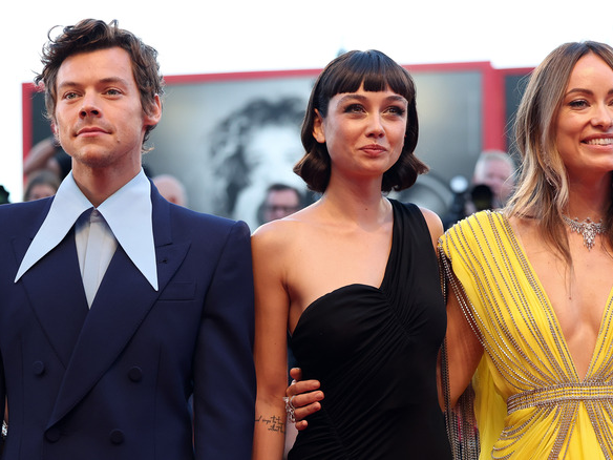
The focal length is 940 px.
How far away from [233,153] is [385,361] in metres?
5.63

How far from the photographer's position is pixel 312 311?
10.1ft

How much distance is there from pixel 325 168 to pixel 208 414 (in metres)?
1.10

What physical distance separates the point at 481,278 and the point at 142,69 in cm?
136

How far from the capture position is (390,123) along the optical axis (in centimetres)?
324

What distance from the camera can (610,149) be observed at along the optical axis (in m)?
3.27

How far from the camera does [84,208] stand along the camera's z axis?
287 cm

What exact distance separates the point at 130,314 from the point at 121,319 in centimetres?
3

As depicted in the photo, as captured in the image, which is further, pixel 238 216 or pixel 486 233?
pixel 238 216

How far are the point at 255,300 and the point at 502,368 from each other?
0.87 metres

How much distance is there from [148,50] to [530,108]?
1389mm

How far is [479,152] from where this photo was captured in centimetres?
816

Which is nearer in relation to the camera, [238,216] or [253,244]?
[253,244]

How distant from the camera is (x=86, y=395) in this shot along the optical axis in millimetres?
2630

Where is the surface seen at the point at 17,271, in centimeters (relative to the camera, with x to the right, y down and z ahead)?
(-85, 12, 276)

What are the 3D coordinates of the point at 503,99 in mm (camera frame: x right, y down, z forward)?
(1672, -1111, 8104)

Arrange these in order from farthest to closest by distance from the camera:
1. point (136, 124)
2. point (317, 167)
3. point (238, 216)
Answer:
point (238, 216) → point (317, 167) → point (136, 124)

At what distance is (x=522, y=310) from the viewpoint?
3206 millimetres

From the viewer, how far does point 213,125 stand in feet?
28.3

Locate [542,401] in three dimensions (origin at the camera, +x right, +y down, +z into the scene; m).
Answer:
(0.78, 0.57, 3.16)

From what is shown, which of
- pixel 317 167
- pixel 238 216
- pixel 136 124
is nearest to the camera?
pixel 136 124

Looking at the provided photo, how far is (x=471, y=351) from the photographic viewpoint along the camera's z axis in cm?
340
